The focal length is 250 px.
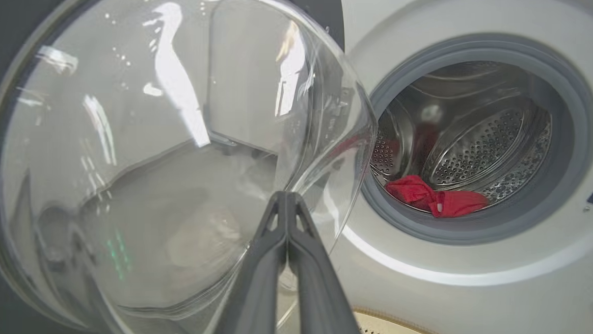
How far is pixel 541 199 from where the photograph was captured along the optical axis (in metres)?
0.356

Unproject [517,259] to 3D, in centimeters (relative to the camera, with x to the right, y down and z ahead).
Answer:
(34.9, 14.7, 39.8)

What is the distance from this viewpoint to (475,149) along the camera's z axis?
0.627m

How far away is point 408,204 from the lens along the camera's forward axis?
18.93 inches

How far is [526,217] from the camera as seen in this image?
14.57 inches

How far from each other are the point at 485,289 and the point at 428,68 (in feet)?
1.226

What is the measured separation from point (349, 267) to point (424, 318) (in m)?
0.170

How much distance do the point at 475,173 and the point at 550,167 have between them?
29.9cm

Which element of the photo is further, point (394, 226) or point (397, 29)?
point (394, 226)

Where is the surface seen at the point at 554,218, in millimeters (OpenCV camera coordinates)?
(374, 75, 360)

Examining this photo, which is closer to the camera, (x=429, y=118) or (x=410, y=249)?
(x=410, y=249)

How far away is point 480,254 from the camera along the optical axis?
1.376 ft

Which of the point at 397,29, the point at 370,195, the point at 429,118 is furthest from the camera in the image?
the point at 429,118

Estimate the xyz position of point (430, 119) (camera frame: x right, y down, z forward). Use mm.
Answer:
(339, -122, 637)

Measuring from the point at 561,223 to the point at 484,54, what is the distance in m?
0.272

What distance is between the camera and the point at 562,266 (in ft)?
1.198

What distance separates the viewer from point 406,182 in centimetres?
48.2

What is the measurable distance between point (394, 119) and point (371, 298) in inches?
16.98

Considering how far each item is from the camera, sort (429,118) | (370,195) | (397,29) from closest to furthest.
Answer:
(397,29) < (370,195) < (429,118)

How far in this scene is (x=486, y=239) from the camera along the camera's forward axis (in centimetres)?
40.6

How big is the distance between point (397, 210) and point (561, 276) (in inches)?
9.82

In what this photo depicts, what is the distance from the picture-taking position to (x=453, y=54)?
0.320 metres

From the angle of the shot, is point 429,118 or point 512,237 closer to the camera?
point 512,237
